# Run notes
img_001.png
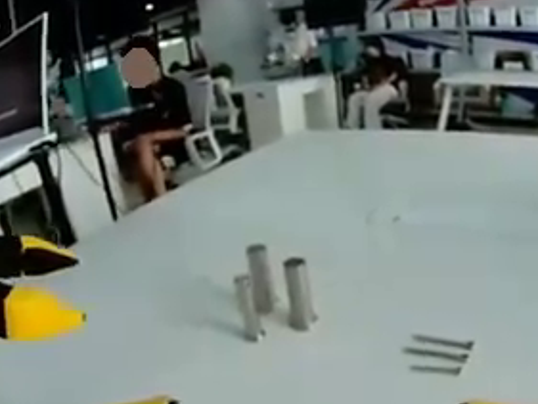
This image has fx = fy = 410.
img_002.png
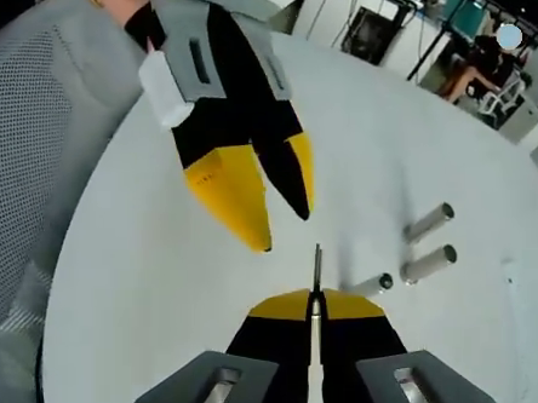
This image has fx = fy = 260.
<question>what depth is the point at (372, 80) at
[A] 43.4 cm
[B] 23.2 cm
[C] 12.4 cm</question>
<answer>A</answer>
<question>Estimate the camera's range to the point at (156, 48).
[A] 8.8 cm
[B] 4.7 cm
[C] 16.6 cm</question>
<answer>A</answer>
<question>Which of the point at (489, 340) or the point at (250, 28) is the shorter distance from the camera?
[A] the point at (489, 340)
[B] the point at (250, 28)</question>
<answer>B</answer>
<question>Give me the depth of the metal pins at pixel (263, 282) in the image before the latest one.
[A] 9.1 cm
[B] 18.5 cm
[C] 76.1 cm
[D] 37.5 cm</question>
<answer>D</answer>
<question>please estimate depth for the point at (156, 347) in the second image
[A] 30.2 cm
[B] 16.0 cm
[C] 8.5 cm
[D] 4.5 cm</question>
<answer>B</answer>
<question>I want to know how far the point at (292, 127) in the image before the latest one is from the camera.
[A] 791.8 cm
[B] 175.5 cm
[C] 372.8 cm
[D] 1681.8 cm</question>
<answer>C</answer>
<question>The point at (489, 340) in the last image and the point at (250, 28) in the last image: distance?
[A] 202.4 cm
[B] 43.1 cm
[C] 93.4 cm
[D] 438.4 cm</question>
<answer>B</answer>
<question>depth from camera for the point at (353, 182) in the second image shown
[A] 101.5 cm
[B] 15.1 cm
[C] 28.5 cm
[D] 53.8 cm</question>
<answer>C</answer>
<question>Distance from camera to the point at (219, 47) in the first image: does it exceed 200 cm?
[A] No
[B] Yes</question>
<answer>B</answer>
